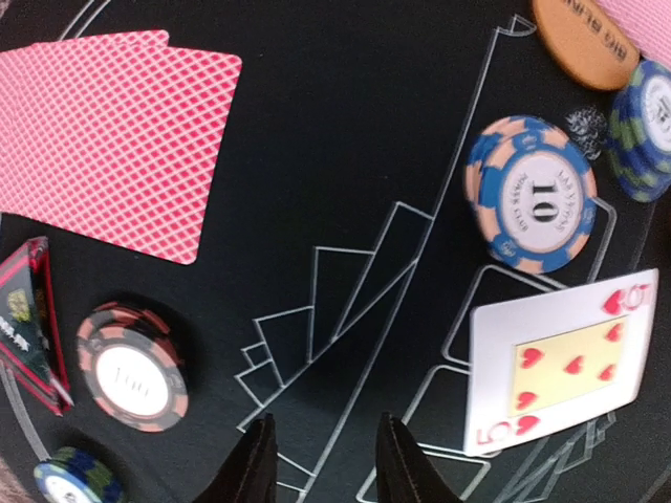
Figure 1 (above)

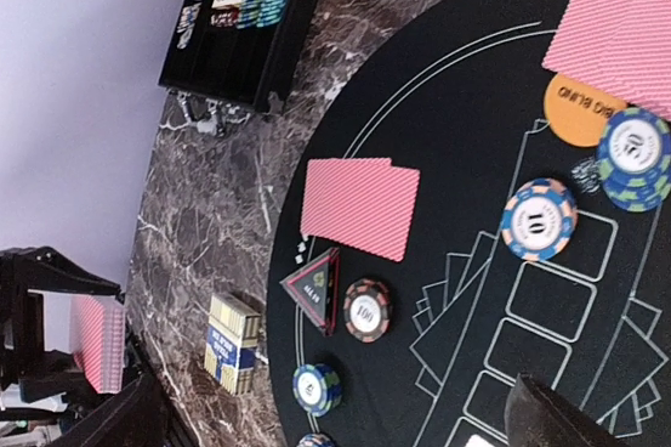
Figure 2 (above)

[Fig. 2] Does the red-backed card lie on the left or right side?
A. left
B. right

B.

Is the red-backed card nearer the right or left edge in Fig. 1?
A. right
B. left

B.

